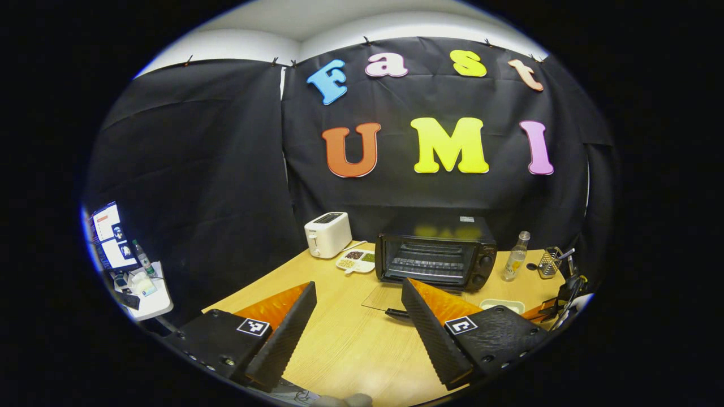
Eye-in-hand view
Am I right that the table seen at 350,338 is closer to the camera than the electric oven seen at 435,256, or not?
Yes

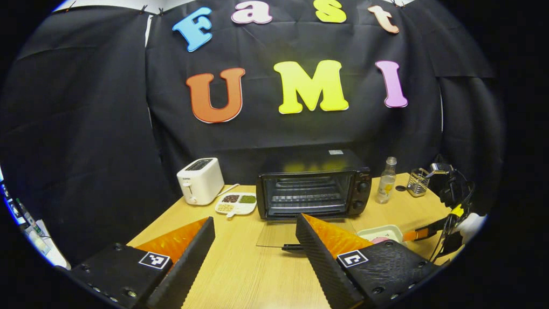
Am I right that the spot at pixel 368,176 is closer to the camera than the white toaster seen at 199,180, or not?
Yes

